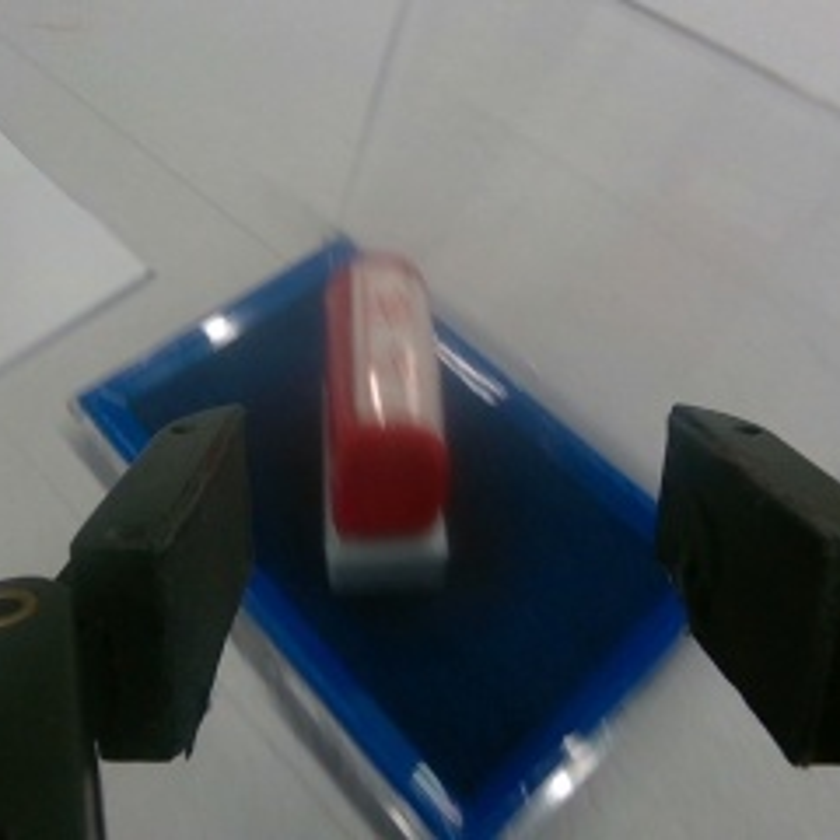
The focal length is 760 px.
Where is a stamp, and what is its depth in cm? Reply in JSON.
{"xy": [390, 418], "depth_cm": 11.8}
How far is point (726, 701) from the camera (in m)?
0.161
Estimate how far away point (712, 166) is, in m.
0.258
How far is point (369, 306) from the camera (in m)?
0.129
